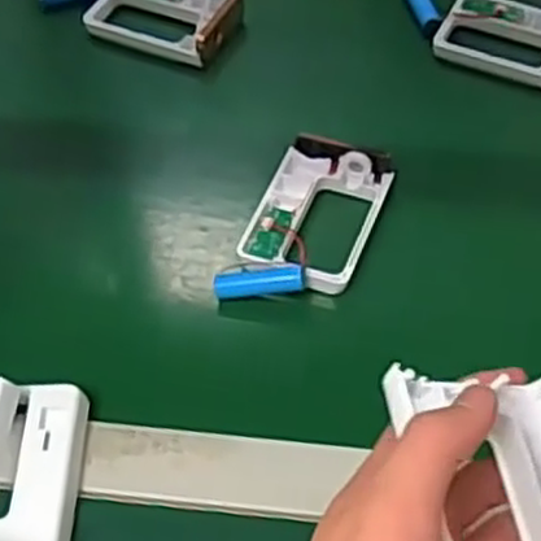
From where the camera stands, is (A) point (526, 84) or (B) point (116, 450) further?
(A) point (526, 84)

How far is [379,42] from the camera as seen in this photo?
67.0cm

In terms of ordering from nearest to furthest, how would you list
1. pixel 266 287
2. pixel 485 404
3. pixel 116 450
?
pixel 485 404
pixel 116 450
pixel 266 287

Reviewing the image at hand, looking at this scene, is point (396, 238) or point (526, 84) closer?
point (396, 238)

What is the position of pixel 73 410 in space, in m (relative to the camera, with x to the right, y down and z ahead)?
(-0.099, 0.070, 0.464)

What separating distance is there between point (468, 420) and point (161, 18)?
0.50m

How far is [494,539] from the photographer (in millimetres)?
299

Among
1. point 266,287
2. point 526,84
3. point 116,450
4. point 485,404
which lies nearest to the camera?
point 485,404

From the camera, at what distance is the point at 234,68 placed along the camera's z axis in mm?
667

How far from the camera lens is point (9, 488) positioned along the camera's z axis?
43.4 cm

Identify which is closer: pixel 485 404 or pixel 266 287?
pixel 485 404

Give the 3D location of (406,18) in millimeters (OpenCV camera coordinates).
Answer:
(98, -178, 677)

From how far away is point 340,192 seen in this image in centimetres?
57.3

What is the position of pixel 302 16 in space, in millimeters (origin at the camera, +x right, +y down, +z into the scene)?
(24, -182, 690)

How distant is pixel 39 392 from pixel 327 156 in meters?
0.23

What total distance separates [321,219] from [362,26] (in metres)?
0.19

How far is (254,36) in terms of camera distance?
0.68 m

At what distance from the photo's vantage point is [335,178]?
577mm

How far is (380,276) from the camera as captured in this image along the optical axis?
543mm

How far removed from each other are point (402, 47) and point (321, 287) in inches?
8.98

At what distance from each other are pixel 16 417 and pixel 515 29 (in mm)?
440

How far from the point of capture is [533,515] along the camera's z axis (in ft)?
0.90

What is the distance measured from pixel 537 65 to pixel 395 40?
0.332ft
